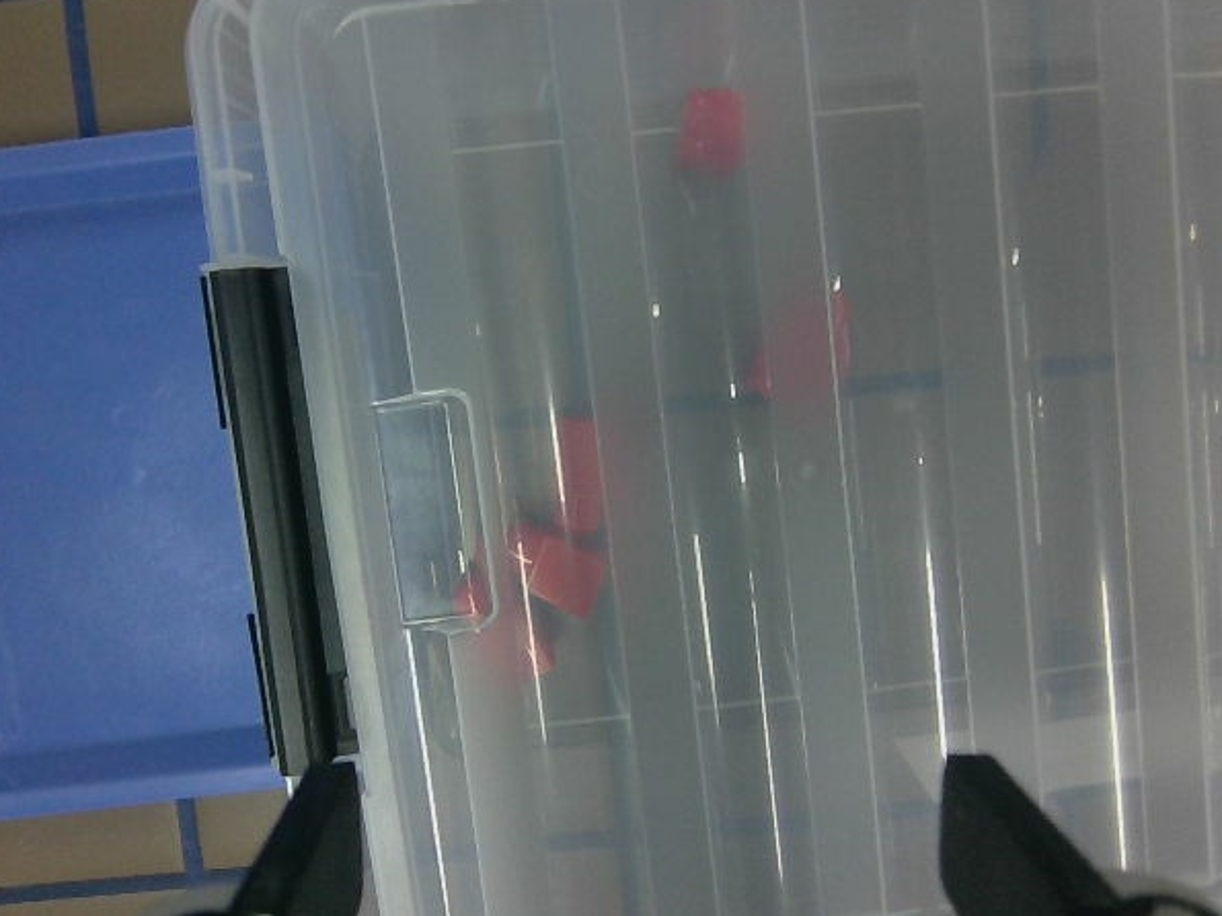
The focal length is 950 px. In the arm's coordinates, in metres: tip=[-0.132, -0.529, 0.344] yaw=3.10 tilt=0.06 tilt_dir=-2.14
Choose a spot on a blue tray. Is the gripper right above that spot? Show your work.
Blue tray: at (83, 668)
Going straight down, the gripper lands at: (581, 506)
Error right in the image: about -0.264 m
Error up in the image: about -0.081 m
Image right, in the arm's axes = (cos(yaw), sin(yaw)) = (cos(3.10), sin(3.10)) = (-0.999, 0.042)
Image up, in the arm's axes = (-sin(yaw), cos(yaw)) = (-0.042, -0.999)
Move = error right * image right + error up * image up = -0.264 * (-0.999, 0.042) + (-0.081) * (-0.042, -0.999) = (0.267, 0.070) m
Goal = tip + move = (-0.132, -0.529) + (0.267, 0.070) = (0.135, -0.459) m
Length of the move = sqrt(0.267^2 + 0.070^2) = 0.276 m
Lined up (within 0.02 m)? 0.276 >= 0.02, so no
